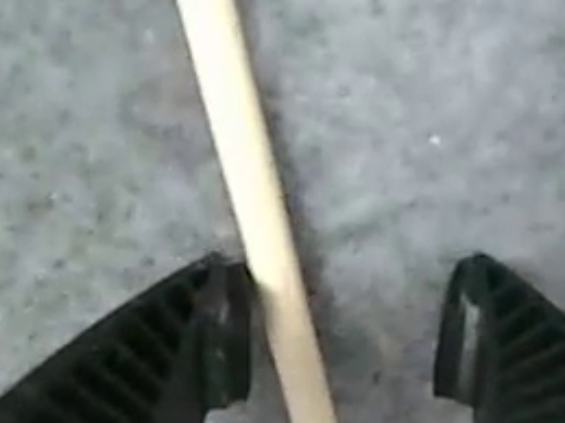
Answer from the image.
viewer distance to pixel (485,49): 11 centimeters
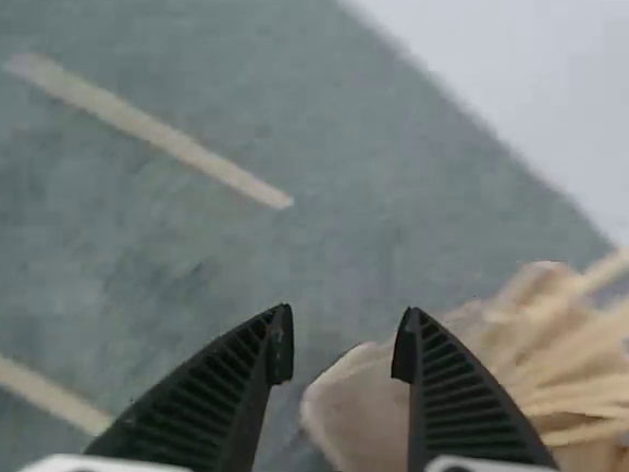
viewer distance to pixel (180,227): 30 centimeters
